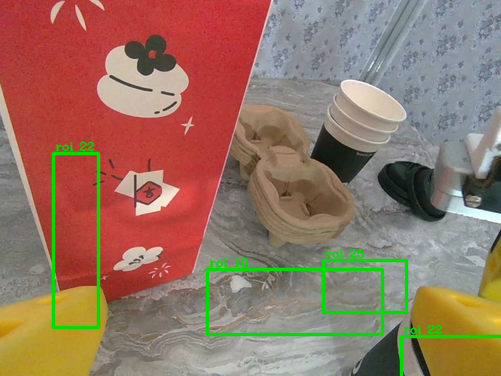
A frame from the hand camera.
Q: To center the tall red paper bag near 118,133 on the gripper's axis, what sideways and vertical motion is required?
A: Move the gripper 7.0 cm to the left and 3.1 cm up.
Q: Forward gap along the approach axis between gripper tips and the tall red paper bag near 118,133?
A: 8.0 cm ahead.
